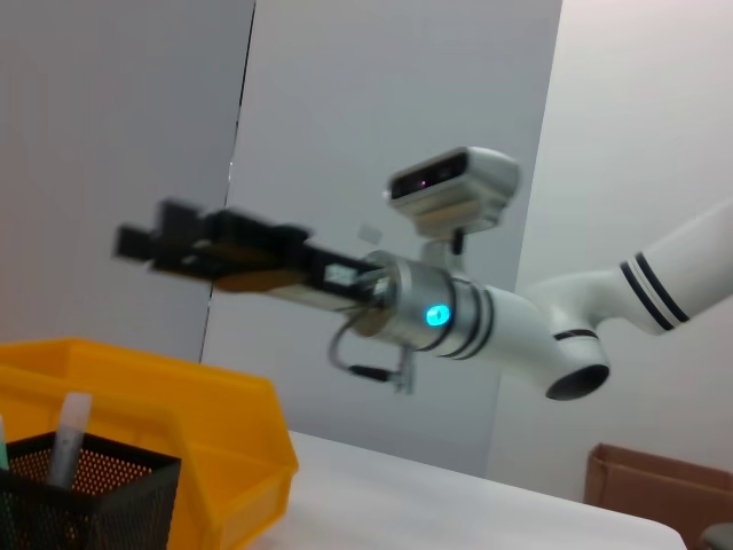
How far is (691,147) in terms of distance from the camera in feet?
8.810

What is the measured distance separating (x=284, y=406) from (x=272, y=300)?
0.475 feet

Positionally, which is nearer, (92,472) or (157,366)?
(92,472)

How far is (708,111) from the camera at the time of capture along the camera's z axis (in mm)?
2679

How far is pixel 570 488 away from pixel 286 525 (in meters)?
2.507

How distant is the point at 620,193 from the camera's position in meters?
2.725

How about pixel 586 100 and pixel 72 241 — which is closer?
pixel 72 241

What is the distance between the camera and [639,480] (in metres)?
2.526

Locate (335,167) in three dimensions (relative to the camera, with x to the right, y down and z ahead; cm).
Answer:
(-3.2, -14.9, 93.6)

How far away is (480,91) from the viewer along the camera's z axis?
92.8 cm

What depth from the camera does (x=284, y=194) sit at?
0.939 meters

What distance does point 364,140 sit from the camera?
934mm

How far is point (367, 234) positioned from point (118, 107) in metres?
0.363

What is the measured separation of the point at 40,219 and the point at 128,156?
134 millimetres

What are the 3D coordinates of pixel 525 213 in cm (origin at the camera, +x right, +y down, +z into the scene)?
(22.2, -8.7, 93.3)

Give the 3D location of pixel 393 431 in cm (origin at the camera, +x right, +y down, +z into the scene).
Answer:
(4.7, 20.8, 94.6)

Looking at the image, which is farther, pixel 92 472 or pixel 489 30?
pixel 489 30

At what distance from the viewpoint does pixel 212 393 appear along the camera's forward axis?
0.552 m

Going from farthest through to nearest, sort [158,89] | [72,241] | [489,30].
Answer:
[489,30] → [158,89] → [72,241]

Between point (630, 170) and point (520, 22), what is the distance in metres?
1.976

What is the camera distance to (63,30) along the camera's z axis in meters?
0.615

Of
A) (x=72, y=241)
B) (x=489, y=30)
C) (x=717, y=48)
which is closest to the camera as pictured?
(x=72, y=241)

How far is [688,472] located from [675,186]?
43.56 inches
